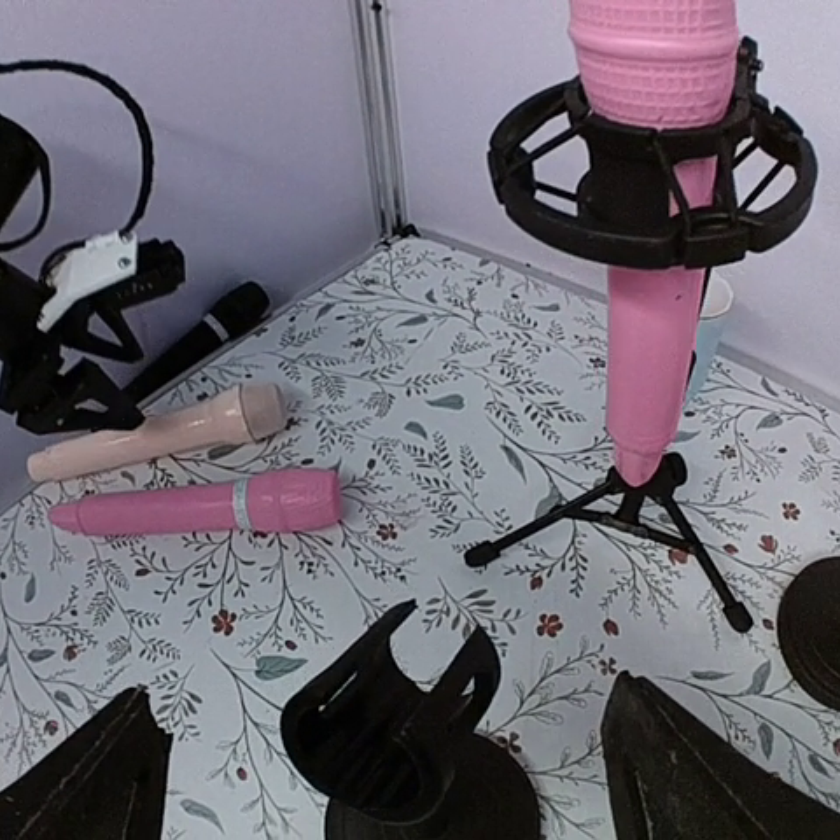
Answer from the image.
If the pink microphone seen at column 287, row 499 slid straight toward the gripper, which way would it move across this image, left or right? Right.
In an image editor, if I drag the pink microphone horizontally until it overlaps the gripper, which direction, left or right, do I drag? Right.
